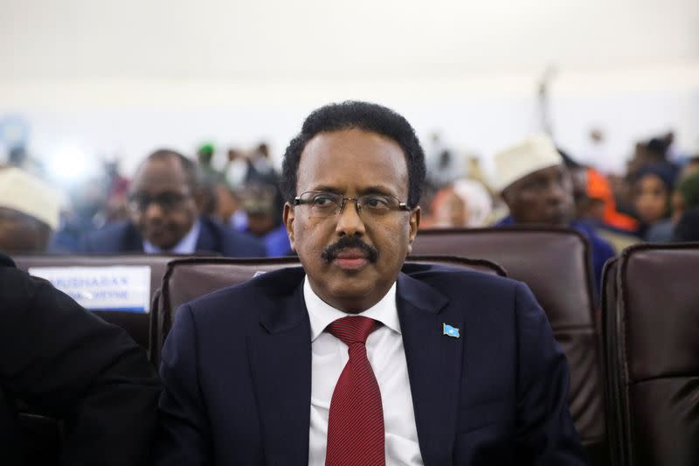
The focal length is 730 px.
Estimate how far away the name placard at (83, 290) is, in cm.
178.7
